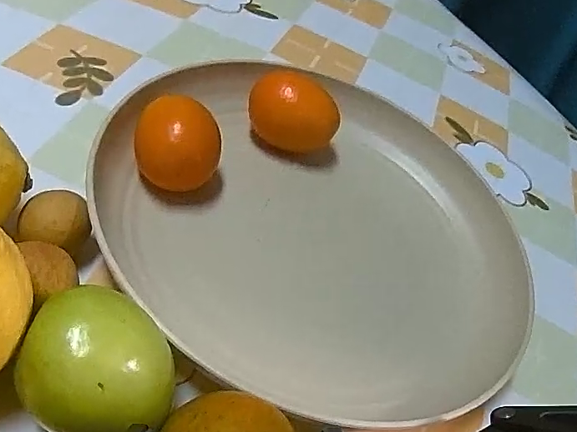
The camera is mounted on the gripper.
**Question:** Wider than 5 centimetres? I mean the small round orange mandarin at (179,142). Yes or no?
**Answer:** No.

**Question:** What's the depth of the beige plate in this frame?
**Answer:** Roughly 25.8 centimetres.

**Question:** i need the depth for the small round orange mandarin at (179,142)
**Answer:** Roughly 24.1 centimetres.

